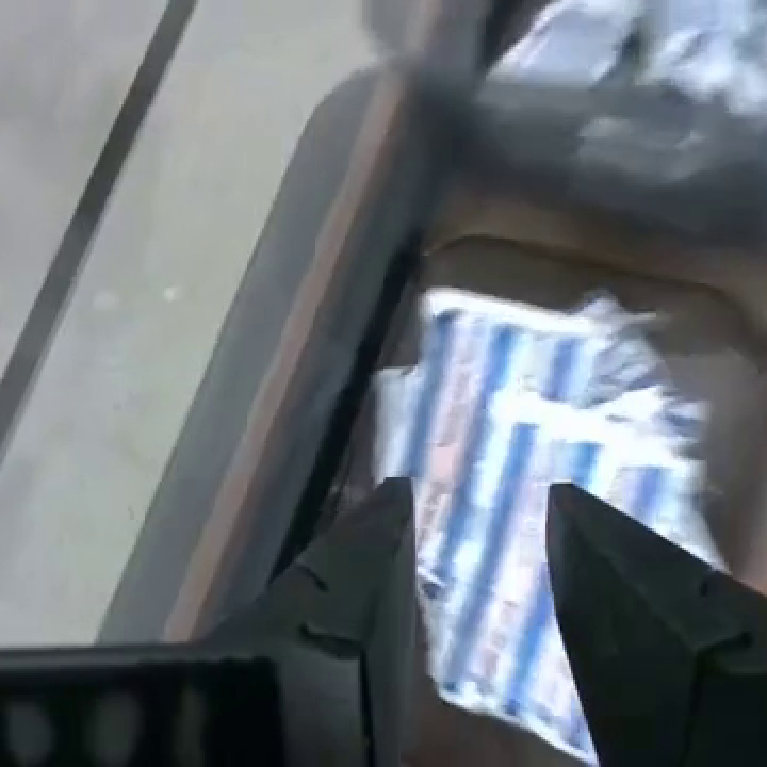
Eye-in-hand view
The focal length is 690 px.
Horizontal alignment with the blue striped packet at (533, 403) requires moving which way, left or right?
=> Pretty sure it's right.
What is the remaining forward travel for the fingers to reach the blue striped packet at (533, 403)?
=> Looks like 9.7 centimetres.
